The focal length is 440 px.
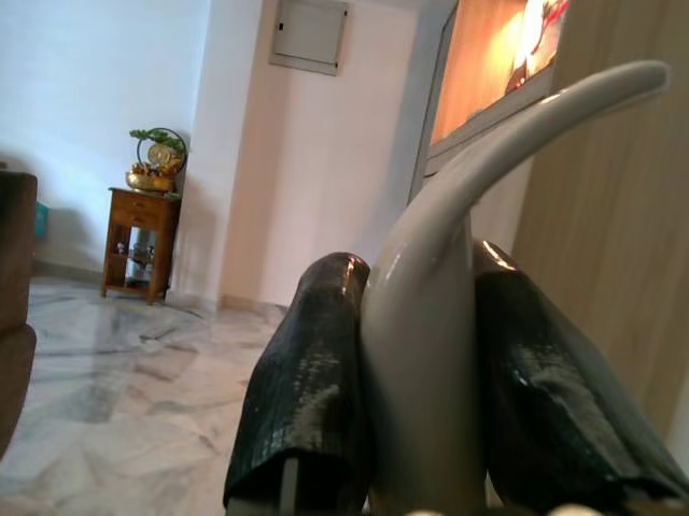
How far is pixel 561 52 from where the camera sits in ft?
2.934

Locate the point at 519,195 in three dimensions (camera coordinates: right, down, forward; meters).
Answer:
(0.379, -0.124, 0.934)

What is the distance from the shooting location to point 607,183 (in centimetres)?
89.6

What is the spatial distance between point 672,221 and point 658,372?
31.3cm

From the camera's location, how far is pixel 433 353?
0.063m

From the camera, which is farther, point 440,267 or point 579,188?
point 579,188

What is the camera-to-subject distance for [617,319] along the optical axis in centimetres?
88.9

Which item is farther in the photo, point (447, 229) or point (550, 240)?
point (550, 240)

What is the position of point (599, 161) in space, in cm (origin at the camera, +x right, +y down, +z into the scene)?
(52.9, -18.8, 89.6)

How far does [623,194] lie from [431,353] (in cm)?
101.1

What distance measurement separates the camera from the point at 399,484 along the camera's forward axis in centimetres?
6.6

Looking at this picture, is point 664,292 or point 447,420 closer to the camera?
point 447,420

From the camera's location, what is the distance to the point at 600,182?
0.898 m

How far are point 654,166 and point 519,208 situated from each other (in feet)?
0.912

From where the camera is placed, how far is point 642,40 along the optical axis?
885 mm

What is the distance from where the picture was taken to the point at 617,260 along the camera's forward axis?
87.5 centimetres

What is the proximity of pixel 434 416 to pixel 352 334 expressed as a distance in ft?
0.055

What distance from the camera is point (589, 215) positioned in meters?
0.872

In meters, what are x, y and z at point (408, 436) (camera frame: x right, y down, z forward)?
(0.010, 0.027, 0.064)

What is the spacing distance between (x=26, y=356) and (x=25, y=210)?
1.100 ft
